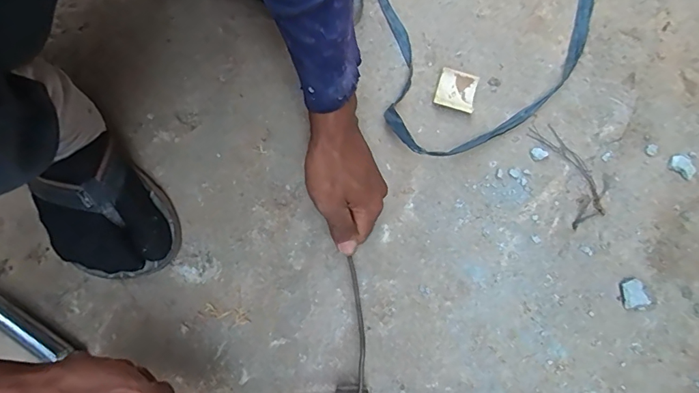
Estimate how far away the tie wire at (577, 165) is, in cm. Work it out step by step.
Endpoints: (547, 124), (592, 217)
Physical size: about 11.8 cm
Size in the image = sqrt((592 - 547)^2 + (217 - 124)^2) = 103 px
Focal length: about 440 px
Depth = focal length * physical size / size in the image = 440 * 11.8 / 103 = 50.4 cm
